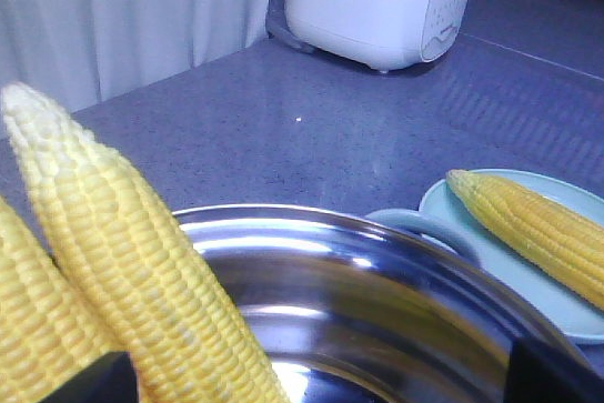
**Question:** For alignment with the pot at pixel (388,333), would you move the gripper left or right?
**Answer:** Right.

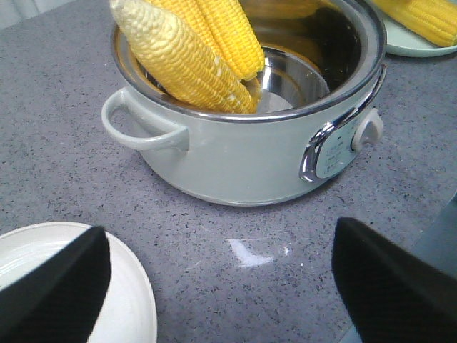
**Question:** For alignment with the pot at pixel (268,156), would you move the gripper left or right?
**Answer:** Right.

